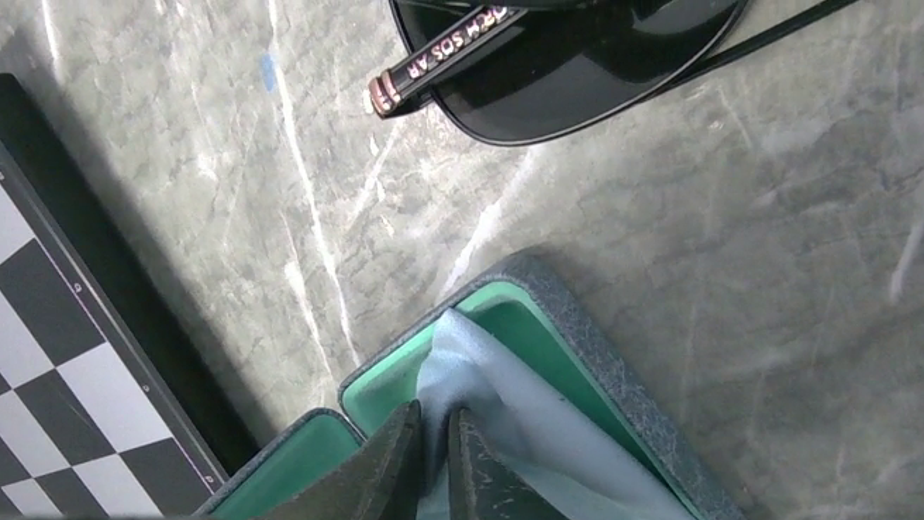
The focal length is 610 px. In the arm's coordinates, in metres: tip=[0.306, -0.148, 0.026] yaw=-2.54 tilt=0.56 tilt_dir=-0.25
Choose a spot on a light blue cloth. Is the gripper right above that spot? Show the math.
Light blue cloth: pixel (547, 441)
Spot straight below the gripper: (461, 379)
Error right in the image ≈ 0.027 m
Error up in the image ≈ -0.004 m
Image right, in the arm's axes = (cos(yaw), sin(yaw)) = (cos(-2.54), sin(-2.54)) = (-0.824, -0.566)
Image up, in the arm's axes = (-sin(yaw), cos(yaw)) = (0.566, -0.824)
Move = error right · image right + error up · image up = 0.027 · (-0.824, -0.566) + (-0.004) · (0.566, -0.824) = (-0.025, -0.012) m
New position = tip + move = (0.306, -0.148) + (-0.025, -0.012) = (0.281, -0.160) m
Distance to move = √((-0.025)² + (-0.012)²) = 0.028 m
Lined up (within 0.02 m)? 0.028 ≥ 0.02, so no
